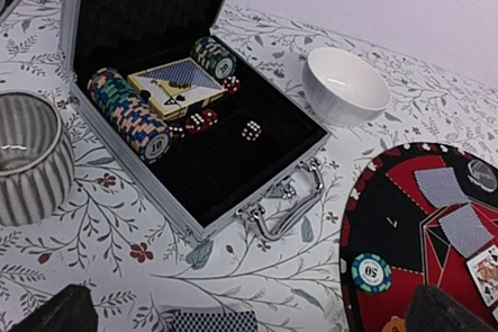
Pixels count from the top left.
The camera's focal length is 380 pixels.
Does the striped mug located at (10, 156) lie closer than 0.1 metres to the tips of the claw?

Nope.

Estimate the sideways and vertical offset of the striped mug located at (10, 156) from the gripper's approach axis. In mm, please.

Left 206 millimetres; down 64 millimetres.

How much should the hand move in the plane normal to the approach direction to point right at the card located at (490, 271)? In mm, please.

Right 295 millimetres; down 249 millimetres.

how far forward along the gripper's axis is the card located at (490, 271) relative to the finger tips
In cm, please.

20.3 centimetres.

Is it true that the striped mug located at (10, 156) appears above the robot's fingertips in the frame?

Yep.

